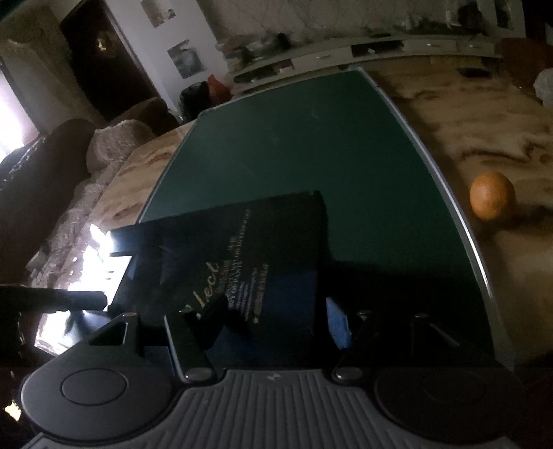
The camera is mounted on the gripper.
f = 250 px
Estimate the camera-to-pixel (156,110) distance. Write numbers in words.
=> one hundred forty-three centimetres
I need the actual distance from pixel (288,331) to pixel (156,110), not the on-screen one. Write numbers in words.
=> one hundred seventy-seven centimetres
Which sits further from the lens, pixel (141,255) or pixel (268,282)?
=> pixel (141,255)
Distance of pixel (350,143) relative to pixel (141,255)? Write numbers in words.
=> thirty-seven centimetres
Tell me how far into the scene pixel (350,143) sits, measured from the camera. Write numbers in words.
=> forty-one centimetres
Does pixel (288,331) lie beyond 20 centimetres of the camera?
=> no
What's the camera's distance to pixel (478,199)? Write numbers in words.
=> twenty-three centimetres
